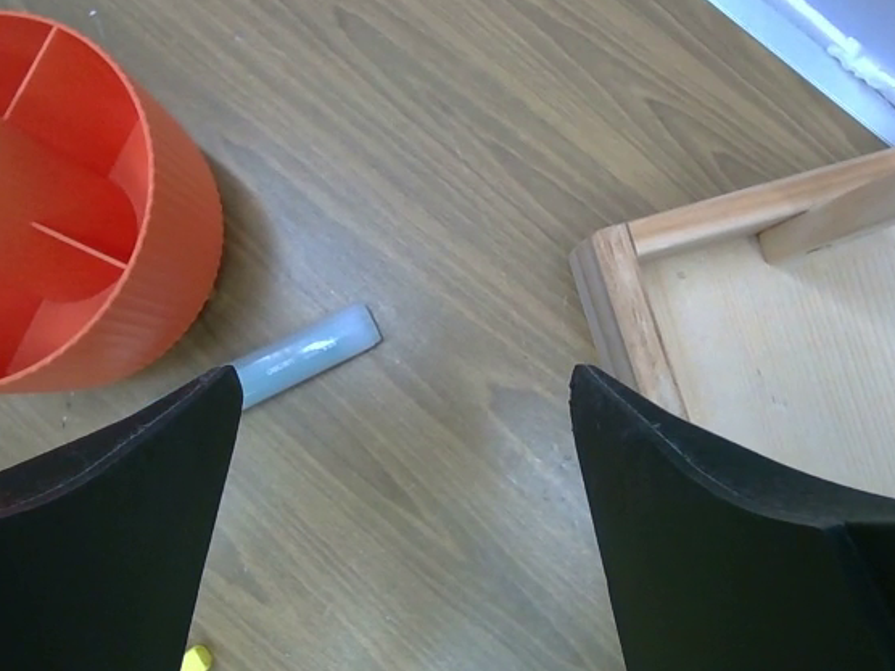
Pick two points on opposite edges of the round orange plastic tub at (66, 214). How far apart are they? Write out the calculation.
Real span ≈ 14.0 cm
Opposite edges: (65, 28), (65, 388)
Apparent span = 388 - 28 = 360 px
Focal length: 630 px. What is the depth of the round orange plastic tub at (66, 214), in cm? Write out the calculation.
Depth = focal length × real span / apparent span = 630 × 14.0 / 360 = 24.5 cm
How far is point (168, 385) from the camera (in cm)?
32.0
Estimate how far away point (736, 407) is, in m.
0.312
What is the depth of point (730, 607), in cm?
7.1
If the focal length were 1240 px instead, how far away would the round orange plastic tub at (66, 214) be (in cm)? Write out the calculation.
Depth = focal length × real span / apparent span = 1240 × 14.0 / 360 = 48.2 cm
